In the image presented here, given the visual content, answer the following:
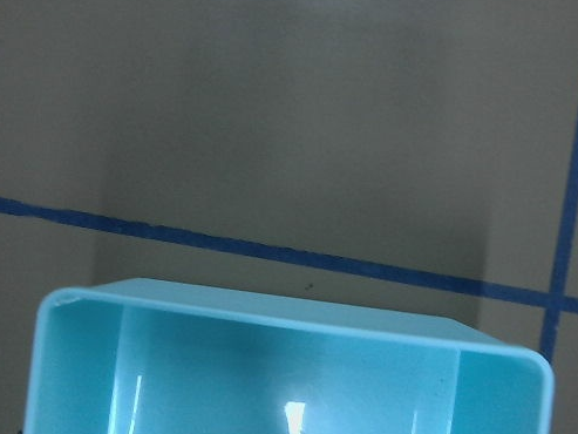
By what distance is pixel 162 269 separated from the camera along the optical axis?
365mm

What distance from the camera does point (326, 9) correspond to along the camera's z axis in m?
0.358

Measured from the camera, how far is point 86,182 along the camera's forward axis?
14.25 inches

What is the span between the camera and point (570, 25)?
358mm

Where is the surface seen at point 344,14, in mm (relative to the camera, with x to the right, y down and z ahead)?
(37, -135, 358)

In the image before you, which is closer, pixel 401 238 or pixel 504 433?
pixel 504 433

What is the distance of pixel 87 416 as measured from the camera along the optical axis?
0.329 m

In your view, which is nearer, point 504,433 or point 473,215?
point 504,433

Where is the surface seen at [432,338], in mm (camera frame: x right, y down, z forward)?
(68, 57, 258)

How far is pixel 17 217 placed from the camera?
36.3cm

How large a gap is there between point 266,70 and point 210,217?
105mm

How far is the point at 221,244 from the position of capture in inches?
14.35

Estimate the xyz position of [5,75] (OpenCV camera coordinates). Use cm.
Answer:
(-19.0, -9.5, 35.9)

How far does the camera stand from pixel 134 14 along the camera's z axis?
0.358 metres

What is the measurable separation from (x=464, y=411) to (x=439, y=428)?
28 mm

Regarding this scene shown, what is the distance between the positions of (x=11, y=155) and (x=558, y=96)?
0.369 m

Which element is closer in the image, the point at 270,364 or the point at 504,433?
the point at 504,433

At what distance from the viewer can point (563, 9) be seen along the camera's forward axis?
0.358 meters

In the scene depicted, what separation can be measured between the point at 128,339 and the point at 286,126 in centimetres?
17.7

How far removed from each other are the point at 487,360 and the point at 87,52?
320mm

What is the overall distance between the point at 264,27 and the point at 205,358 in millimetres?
224
